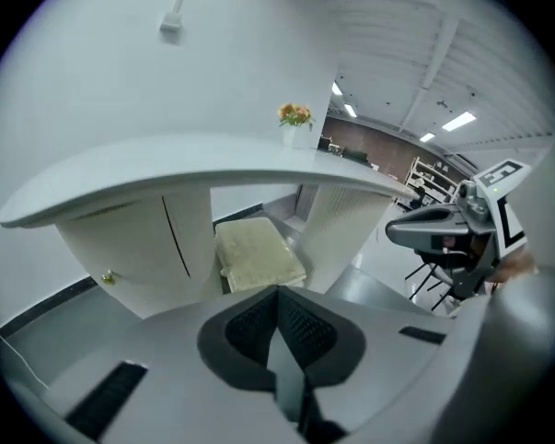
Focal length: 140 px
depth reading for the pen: Can't see any pen.
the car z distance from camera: Not visible.
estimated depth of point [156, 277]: 22.4 cm.
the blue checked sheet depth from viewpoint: Not in this picture.
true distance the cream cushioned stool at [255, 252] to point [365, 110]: 591.7 cm.
